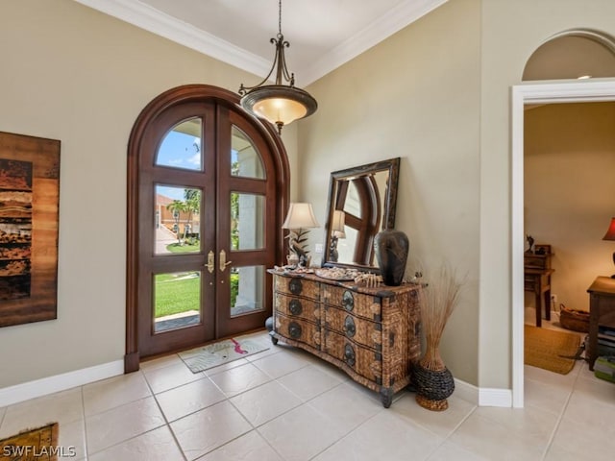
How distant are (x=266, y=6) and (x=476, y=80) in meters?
2.05

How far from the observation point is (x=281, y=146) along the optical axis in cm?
381

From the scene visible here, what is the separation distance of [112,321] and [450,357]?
3080mm

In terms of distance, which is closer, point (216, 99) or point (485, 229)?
point (485, 229)

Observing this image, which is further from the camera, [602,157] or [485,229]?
[602,157]

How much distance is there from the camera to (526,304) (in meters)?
4.28

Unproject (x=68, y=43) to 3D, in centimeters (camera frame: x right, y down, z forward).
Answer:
(-208, -163, 237)

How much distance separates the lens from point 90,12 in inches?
96.9

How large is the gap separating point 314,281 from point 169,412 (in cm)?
158

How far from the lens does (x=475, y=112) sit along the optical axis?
2.19m

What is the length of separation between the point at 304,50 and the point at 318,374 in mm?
3649

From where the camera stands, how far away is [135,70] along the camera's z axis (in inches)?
106

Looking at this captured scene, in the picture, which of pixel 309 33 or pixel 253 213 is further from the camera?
pixel 253 213

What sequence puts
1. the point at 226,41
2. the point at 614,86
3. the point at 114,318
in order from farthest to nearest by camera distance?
the point at 226,41, the point at 114,318, the point at 614,86

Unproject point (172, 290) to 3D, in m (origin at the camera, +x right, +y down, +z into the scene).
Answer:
(-1.53, 0.68, 3.09)

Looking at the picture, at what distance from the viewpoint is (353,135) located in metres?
3.17

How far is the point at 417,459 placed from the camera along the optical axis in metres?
1.61

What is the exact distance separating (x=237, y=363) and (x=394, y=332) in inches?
64.5

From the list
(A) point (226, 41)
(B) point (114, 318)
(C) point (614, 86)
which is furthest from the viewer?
(A) point (226, 41)

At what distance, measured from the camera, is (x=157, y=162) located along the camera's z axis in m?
2.96

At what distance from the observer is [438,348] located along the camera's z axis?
2.36m

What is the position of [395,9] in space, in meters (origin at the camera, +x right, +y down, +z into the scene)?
(0.85, -2.14, 2.62)

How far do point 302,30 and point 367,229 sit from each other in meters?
2.27
